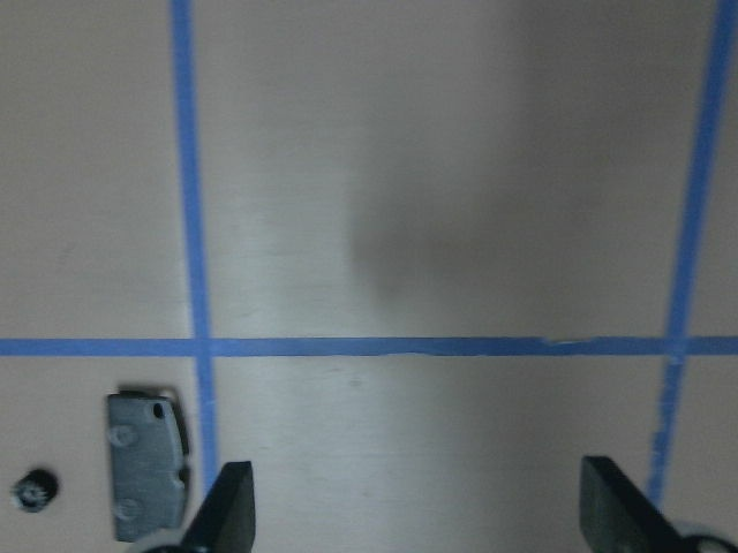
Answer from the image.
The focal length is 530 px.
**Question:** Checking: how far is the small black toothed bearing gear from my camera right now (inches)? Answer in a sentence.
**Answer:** The depth is 11.9 inches.

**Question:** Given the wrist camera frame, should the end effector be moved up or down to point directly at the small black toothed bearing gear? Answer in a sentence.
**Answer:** The gripper should go down.

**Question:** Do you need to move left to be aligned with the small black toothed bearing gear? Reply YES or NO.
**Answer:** YES

